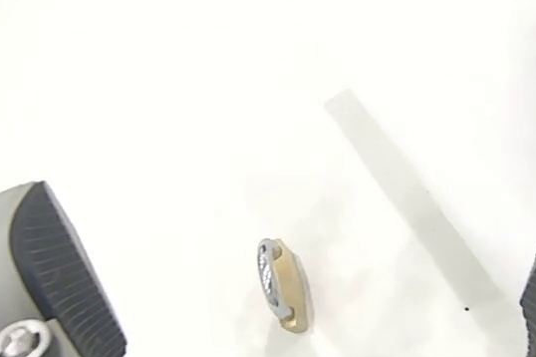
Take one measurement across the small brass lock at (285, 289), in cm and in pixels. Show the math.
Actual size ~ 4.9 cm
Endpoints: (273, 239), (296, 333)
Apparent size = sqrt((296 - 273)**2 + (333 - 239)**2) = 97 px
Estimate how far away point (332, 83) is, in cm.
30.5
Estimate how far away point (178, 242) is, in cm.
28.5
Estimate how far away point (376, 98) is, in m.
0.297
